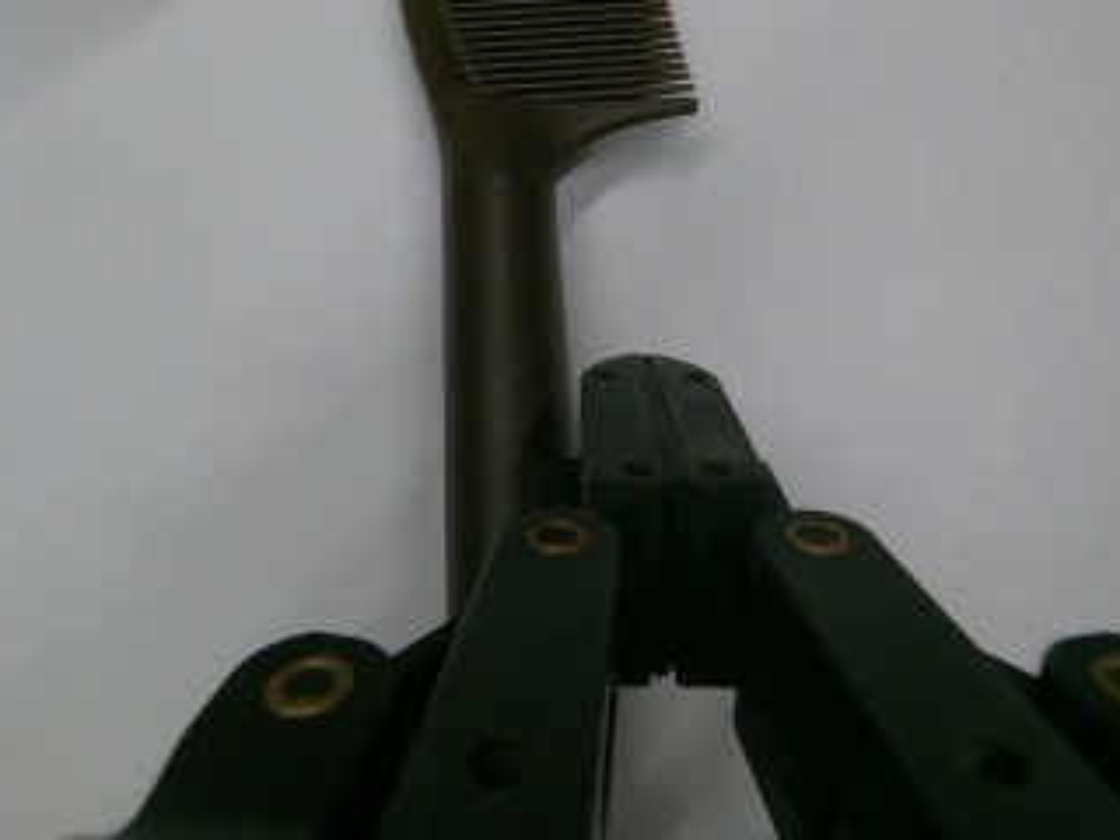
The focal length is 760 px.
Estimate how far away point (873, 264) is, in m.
0.132
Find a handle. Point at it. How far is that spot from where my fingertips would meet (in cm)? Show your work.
Where the fingertips would meet: at (659, 434), depth ≈ 11.2 cm
Handle: at (502, 253), depth ≈ 10.8 cm
Ahead = object depth − fingertip depth = 10.8 − 11.2 = -0.4 cm
Right of the fingertips ≈ -2.3 cm
Down from the fingertips ≈ -2.6 cm
Distance = √(ahead² + right² + down²) = √((-0.4)² + (-2.3)² + (-2.6)²) = 3.5 cm
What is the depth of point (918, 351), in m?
0.126
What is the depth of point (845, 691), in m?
0.054
